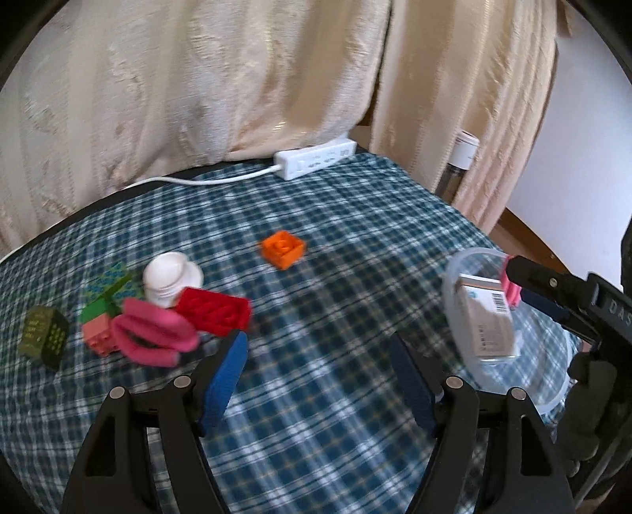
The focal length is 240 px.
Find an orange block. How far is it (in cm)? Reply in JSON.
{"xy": [281, 248], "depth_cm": 24.7}
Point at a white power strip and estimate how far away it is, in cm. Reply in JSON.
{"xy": [297, 163], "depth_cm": 37.5}
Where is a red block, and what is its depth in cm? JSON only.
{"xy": [216, 313], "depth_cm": 18.6}
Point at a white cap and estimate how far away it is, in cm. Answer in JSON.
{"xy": [466, 145], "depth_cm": 49.5}
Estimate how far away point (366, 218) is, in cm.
33.4
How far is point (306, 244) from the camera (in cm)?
28.3
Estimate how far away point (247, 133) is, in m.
0.38
